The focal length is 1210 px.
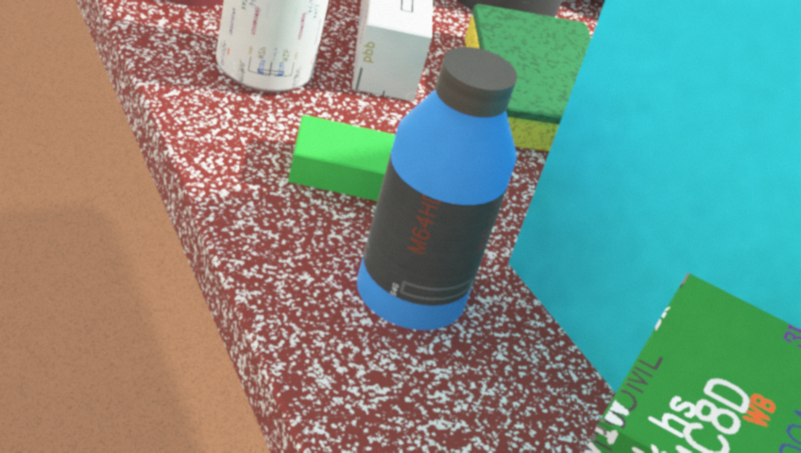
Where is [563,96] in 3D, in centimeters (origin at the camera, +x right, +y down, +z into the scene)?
(8.9, -7.1, 65.9)

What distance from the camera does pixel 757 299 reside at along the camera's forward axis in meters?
0.448

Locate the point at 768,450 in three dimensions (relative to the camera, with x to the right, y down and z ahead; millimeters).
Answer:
(98, 59, 321)

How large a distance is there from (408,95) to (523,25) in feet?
0.310

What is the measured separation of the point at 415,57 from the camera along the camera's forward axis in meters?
0.650

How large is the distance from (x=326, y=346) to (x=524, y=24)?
285 mm

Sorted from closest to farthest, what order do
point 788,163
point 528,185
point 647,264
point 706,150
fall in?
point 788,163, point 706,150, point 647,264, point 528,185

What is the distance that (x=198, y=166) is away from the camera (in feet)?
1.914

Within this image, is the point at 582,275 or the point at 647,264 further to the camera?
the point at 582,275

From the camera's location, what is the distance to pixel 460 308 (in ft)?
1.756

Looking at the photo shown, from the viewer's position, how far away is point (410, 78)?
0.659 m

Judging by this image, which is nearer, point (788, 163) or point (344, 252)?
point (788, 163)

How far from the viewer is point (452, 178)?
477 millimetres

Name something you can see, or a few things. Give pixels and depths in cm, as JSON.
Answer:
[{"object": "block", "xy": [340, 158], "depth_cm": 58.3}]

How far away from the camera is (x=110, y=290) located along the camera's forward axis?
1.670 metres

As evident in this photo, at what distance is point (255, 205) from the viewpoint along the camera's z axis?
57.1 centimetres

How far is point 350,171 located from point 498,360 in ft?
0.399
